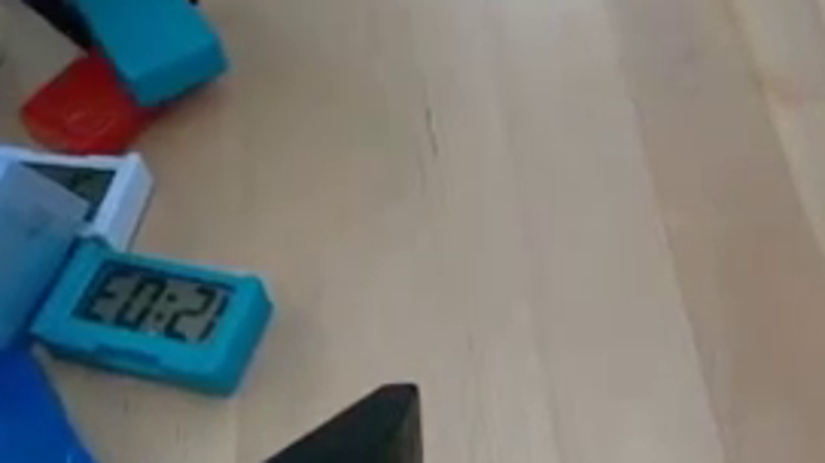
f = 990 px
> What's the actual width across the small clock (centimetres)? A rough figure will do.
~4 cm
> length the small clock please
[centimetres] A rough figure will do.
~7 cm
